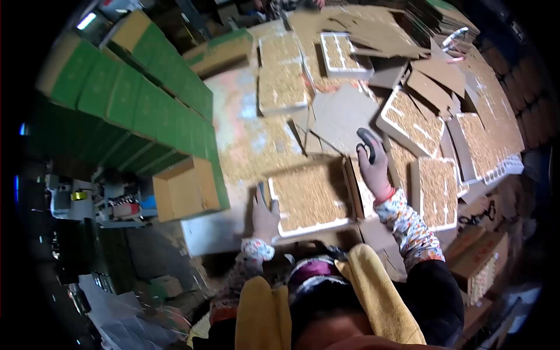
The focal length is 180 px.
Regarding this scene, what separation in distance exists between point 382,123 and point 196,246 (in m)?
0.896

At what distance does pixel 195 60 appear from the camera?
654mm

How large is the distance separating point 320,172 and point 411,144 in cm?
36.4

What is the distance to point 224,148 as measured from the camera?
27.50 inches

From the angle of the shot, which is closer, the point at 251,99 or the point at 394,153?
the point at 394,153

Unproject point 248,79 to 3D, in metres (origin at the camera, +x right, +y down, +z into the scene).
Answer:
(-0.208, -0.459, 0.730)

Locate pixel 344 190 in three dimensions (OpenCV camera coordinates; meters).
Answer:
(0.155, 0.039, 0.529)

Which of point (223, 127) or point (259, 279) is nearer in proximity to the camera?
point (259, 279)

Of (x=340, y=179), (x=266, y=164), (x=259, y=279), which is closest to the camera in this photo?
(x=259, y=279)

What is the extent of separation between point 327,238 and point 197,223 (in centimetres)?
54.5

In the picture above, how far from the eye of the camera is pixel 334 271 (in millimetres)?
304

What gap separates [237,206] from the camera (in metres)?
0.668

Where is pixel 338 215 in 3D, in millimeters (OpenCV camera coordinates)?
(135, 111, 515)

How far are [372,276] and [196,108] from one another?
74.4 centimetres

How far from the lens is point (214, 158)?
658 millimetres

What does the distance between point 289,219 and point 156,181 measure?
521mm

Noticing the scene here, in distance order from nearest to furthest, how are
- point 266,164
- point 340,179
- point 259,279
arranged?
point 259,279, point 340,179, point 266,164

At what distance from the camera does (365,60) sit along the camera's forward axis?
21.36 inches

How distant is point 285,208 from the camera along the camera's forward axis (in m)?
0.530

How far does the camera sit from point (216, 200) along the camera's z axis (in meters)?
0.575

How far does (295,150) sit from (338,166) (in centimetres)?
19.5

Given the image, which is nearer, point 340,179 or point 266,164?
point 340,179

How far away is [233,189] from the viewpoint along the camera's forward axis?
67.3cm
